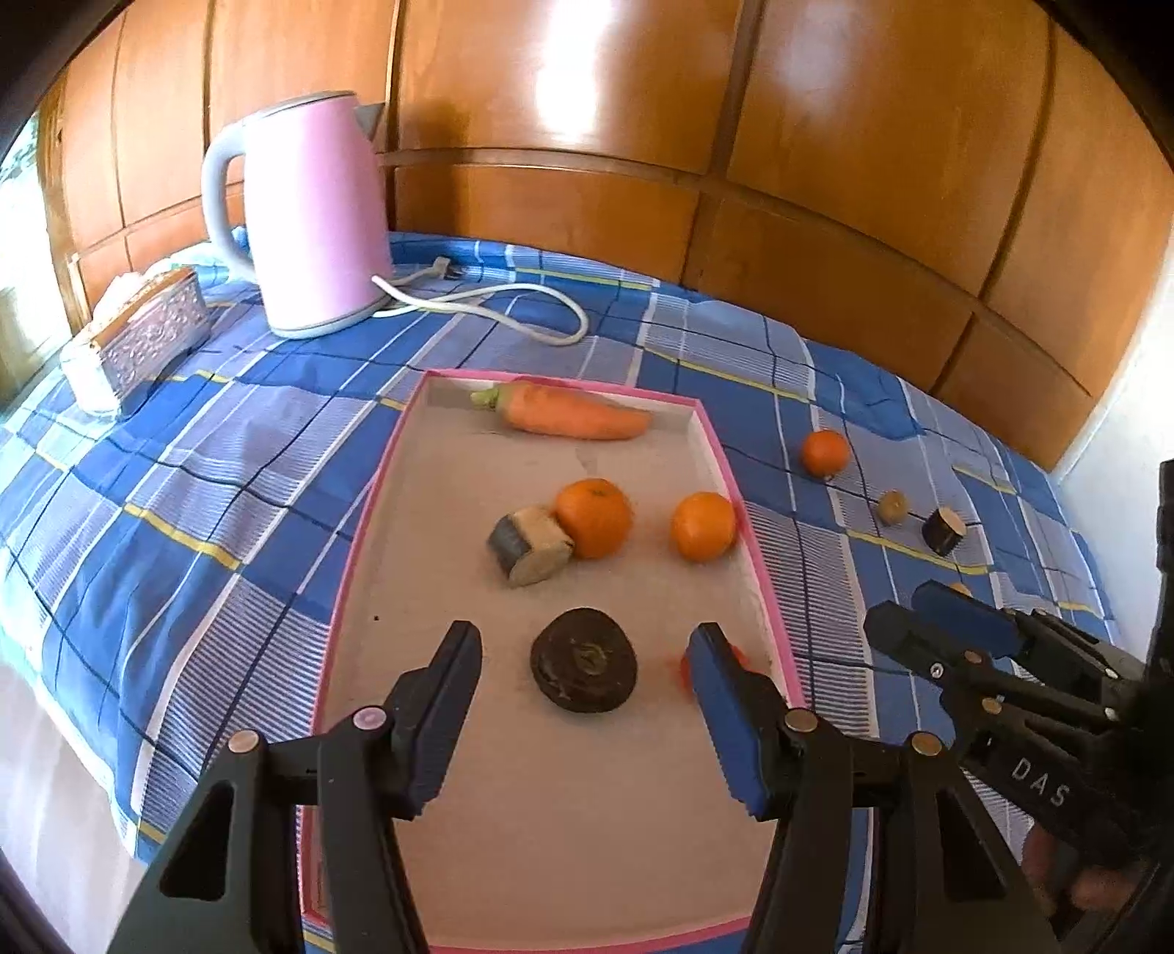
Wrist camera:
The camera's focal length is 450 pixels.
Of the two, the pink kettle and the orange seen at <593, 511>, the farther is the pink kettle.
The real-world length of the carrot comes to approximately five inches.
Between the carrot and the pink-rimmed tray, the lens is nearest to the pink-rimmed tray.
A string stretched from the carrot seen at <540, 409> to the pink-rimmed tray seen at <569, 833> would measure nine inches.
